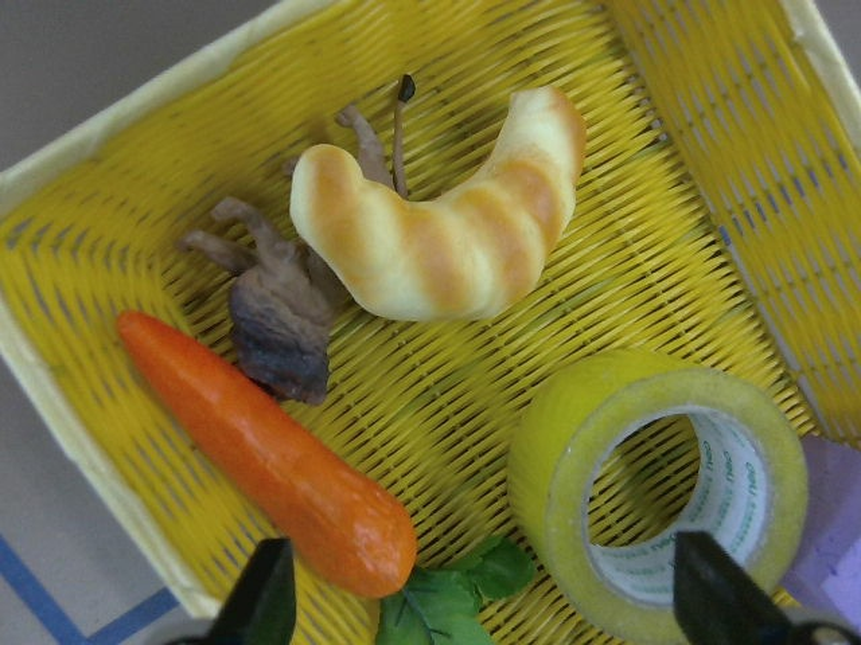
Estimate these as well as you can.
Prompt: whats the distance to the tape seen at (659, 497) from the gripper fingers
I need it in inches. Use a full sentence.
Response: The distance separating the tape seen at (659, 497) from the fingertips is 7.1 in.

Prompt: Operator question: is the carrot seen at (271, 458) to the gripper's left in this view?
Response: Yes

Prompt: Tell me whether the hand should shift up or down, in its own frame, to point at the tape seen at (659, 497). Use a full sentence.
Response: In the tool frame, pointing straight at the tape seen at (659, 497) requires the gripper to move down.

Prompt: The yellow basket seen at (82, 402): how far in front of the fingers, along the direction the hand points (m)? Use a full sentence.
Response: To be level with the yellow basket seen at (82, 402), the gripper must still advance 0.041 m.

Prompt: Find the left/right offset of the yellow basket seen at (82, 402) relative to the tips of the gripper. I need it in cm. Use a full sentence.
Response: Lining my fingers up with the yellow basket seen at (82, 402) takes a sideways move of 12.3 cm to the left.

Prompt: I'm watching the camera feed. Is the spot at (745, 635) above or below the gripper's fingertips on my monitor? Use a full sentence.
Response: The spot at (745, 635) appears below the gripper's fingertips in the image.

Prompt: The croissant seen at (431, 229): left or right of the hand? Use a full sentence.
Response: The lateral correction needed for the croissant seen at (431, 229) is to the left.

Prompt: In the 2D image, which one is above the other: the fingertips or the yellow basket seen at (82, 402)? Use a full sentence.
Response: In the 2D image, the yellow basket seen at (82, 402) is above the fingertips.

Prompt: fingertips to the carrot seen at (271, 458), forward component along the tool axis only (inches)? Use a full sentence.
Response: Along the gripper's pointing direction, the carrot seen at (271, 458) lies ahead of the fingertips by 2.8 in.

